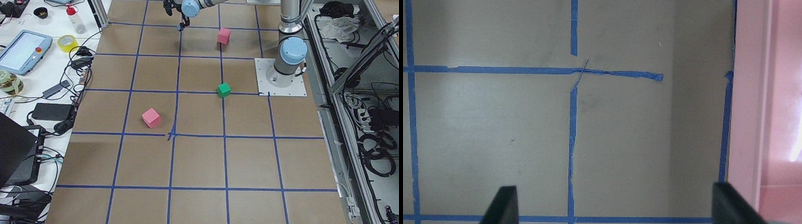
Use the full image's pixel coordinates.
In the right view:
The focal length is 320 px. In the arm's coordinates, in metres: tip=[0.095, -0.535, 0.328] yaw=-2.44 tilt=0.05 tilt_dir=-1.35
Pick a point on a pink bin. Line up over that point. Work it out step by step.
Pink bin: pixel (773, 82)
Going straight down, the gripper lands at: (593, 102)
Offset right in the picture ≈ 0.273 m
Offset up in the picture ≈ 0.023 m
Picture right, in the arm's axes = (cos(yaw), sin(yaw)) = (cos(-2.44), sin(-2.44)) = (-0.764, -0.645)
Picture up, in the arm's axes = (-sin(yaw), cos(yaw)) = (0.645, -0.764)
Move = offset right * picture right + offset up * picture up = 0.273 * (-0.764, -0.645) + 0.023 * (0.645, -0.764) = (-0.194, -0.194) m
New position = tip + move = (0.095, -0.535) + (-0.194, -0.194) = (-0.099, -0.729) m
Distance to move = sqrt((-0.194)^2 + (-0.194)^2) = 0.274 m
Lined up before moving (within 0.02 m)? 0.274 >= 0.02, so no
